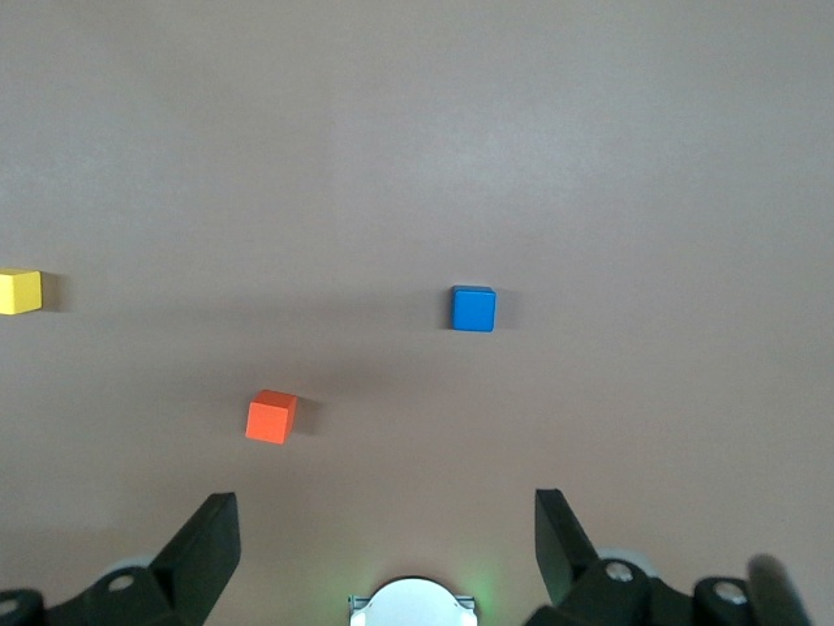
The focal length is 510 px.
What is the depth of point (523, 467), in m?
0.703
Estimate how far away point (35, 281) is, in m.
0.647
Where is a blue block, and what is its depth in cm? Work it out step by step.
Pixel: (473, 303)
Edges: (474, 286), (474, 330)
Size in pixels = 330 - 286 = 44 px
Real size ≈ 5.4 cm
Distance from the camera = focal length · real size / size in pixels = 510 · 5.4 / 44 = 62.6 cm
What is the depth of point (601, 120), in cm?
61.3
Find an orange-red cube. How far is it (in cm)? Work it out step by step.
Pixel: (270, 410)
Edges: (266, 441), (276, 391)
Size in pixels = √((276 - 266)² + (441 - 391)²) = 51 px
Real size ≈ 6.6 cm
Distance from the camera = focal length · real size / size in pixels = 510 · 6.6 / 51 = 66.0 cm
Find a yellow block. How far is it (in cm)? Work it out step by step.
Pixel: (18, 283)
Edges: (20, 269), (20, 312)
Size in pixels = 312 - 269 = 43 px
Real size ≈ 5.4 cm
Distance from the camera = focal length · real size / size in pixels = 510 · 5.4 / 43 = 64.0 cm
